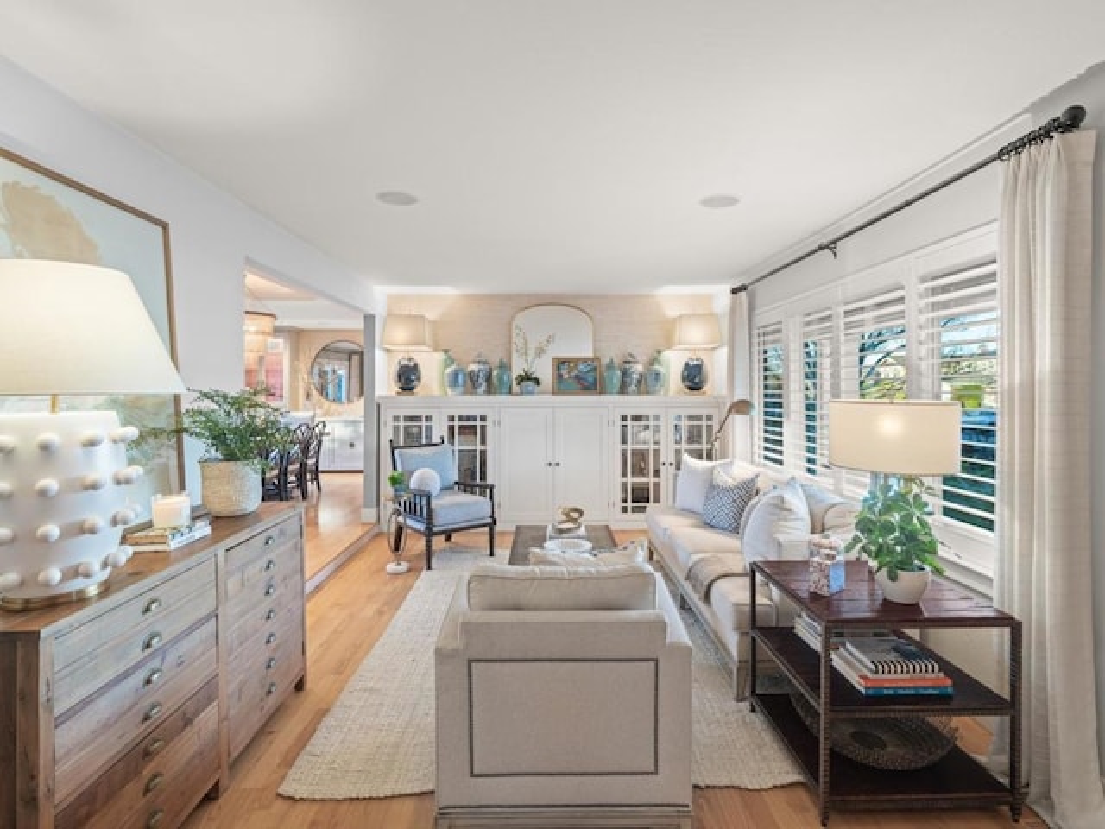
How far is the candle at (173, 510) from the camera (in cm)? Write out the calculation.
Endpoints: (151, 510), (191, 510)
Physical size ≈ 14.6 cm
Size in pixels = 191 - 151 = 40 px
Focal length ≈ 560 px
Distance = focal length · physical size / size in pixels = 560 · 14.6 / 40 = 204.4 cm
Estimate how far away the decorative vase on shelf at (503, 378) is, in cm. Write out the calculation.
Endpoints: (502, 358), (502, 394)
Physical size ≈ 37.8 cm
Size in pixels = 394 - 358 = 36 px
Distance = focal length · physical size / size in pixels = 560 · 37.8 / 36 = 588.0 cm
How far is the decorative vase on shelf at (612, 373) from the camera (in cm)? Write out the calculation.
Endpoints: (611, 357), (611, 394)
Physical size ≈ 39.1 cm
Size in pixels = 394 - 357 = 37 px
Distance = focal length · physical size / size in pixels = 560 · 39.1 / 37 = 591.8 cm
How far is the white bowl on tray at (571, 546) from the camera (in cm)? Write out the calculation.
Endpoints: (543, 545), (592, 545)
Physical size ≈ 28.9 cm
Size in pixels = 592 - 543 = 49 px
Distance = focal length · physical size / size in pixels = 560 · 28.9 / 49 = 330.3 cm
